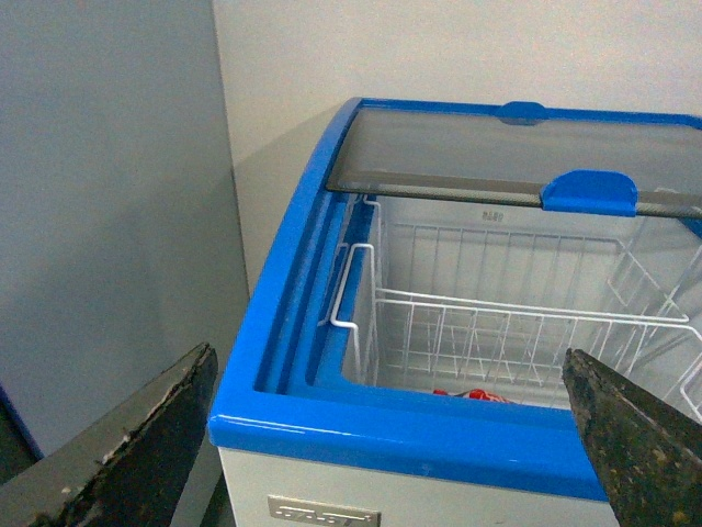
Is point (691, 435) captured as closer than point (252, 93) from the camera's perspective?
Yes

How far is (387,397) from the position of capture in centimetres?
27.5

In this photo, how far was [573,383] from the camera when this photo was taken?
3.81 inches

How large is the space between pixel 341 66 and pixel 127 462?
719 millimetres

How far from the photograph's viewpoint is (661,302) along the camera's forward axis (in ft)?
1.93

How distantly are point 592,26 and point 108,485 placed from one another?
2.555ft

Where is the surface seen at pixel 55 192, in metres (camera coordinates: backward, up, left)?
(-0.419, 0.075, 0.284)

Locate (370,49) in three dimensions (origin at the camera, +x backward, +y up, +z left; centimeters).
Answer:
(-67.6, 34.1, -3.1)

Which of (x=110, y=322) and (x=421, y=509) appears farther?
(x=110, y=322)

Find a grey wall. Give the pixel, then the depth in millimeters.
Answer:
(109,197), 491 millimeters

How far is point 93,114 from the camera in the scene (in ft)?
1.50

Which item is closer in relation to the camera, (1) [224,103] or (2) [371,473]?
(2) [371,473]

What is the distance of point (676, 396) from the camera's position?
520mm

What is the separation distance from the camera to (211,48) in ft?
2.25

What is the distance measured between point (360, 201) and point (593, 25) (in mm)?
446

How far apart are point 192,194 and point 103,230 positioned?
20.3 centimetres

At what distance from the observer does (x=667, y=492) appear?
0.07 meters

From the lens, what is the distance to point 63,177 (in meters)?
0.43
